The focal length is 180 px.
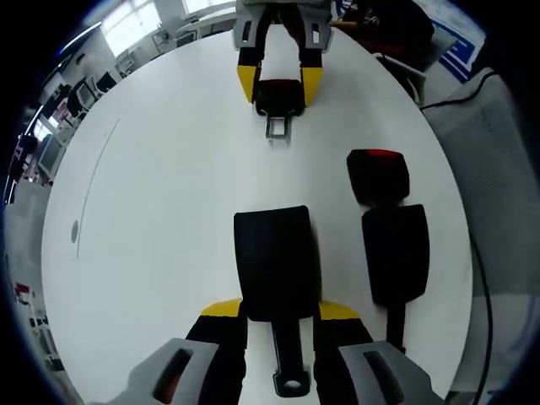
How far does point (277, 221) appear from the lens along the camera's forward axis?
0.111m

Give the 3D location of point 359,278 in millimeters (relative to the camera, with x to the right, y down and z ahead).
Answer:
(67, 52, 129)

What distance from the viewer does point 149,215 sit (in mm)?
154

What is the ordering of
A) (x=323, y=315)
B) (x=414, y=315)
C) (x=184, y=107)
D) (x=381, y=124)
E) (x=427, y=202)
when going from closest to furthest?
(x=323, y=315), (x=414, y=315), (x=427, y=202), (x=381, y=124), (x=184, y=107)

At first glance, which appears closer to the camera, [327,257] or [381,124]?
[327,257]

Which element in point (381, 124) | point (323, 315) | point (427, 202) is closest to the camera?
point (323, 315)

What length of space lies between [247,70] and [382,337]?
28.7 centimetres

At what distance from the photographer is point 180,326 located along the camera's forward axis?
0.123 m

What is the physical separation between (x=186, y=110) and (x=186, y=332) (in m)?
0.269

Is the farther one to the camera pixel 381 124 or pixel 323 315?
pixel 381 124

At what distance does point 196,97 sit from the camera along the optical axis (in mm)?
203

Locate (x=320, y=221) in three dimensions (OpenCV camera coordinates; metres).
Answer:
(0.035, 0.005, 0.144)

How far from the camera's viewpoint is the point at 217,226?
5.79 inches

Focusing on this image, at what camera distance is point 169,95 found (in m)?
0.215

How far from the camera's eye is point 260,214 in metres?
0.112

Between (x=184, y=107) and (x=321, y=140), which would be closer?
(x=321, y=140)

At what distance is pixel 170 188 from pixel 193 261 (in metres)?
0.081

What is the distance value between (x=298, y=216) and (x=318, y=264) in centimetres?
4.9

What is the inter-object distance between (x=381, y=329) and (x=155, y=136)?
341mm

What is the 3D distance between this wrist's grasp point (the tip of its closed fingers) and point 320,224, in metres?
0.065

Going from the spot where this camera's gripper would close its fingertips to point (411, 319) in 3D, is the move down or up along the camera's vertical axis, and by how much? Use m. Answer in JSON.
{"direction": "down", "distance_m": 0.041}

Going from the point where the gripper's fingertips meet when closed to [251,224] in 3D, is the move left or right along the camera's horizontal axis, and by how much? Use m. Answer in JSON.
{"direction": "left", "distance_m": 0.020}

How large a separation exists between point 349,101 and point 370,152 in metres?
0.111

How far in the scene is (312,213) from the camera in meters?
0.146

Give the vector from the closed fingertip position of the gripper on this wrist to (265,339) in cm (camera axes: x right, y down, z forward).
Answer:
(-1.4, 4.2, 0.4)

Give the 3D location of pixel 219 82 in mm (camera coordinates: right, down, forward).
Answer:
(-89, -204, 210)

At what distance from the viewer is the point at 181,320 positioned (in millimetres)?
125
